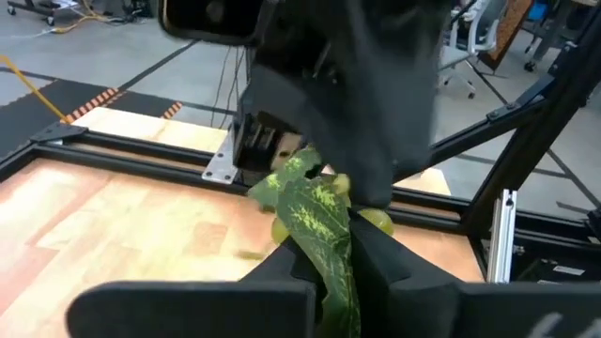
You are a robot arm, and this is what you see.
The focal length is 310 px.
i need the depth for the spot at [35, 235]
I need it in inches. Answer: It's 15 in away.
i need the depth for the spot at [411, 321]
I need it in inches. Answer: It's 2 in away.
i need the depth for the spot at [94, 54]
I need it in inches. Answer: It's 114 in away.
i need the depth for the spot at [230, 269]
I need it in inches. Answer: It's 15 in away.
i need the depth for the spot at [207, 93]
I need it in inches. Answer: It's 102 in away.
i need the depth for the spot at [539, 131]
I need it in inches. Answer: It's 15 in away.
